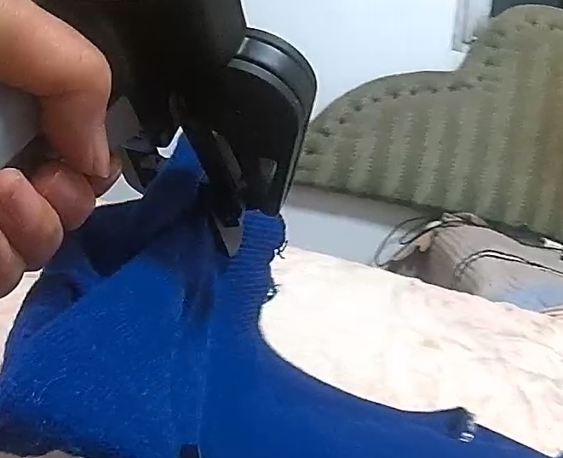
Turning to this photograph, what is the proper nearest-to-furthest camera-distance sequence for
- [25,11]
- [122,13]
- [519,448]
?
[25,11], [122,13], [519,448]

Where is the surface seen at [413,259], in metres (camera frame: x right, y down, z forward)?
(0.294, 0.063, 1.387)

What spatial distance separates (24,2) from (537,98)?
146.7 centimetres

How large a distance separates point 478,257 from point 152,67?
40.55 inches

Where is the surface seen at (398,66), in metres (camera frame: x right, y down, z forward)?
(0.285, -0.388, 1.468)

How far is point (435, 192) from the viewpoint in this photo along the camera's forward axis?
1.473 m

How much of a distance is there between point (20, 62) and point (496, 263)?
3.461 ft

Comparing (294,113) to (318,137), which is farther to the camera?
(318,137)

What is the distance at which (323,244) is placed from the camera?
1545 mm

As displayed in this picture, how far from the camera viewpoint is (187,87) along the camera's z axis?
0.649ft

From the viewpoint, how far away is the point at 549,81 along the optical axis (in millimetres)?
1403

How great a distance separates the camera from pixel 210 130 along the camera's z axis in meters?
0.217

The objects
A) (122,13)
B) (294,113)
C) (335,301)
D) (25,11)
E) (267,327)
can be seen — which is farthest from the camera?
(335,301)

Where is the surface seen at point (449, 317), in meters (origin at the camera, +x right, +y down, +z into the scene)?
(0.169, 0.084, 0.616)

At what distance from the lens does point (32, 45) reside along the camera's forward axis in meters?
0.137

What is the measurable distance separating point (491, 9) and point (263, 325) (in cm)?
127.7

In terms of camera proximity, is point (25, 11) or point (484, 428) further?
point (484, 428)

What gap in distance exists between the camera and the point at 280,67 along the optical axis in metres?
0.195

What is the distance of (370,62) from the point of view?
4.817 feet

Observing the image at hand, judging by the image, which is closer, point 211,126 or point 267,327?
point 211,126

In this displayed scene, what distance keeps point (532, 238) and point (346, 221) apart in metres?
0.463

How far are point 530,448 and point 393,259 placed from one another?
104.0 centimetres

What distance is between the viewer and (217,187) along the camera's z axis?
24.7 cm
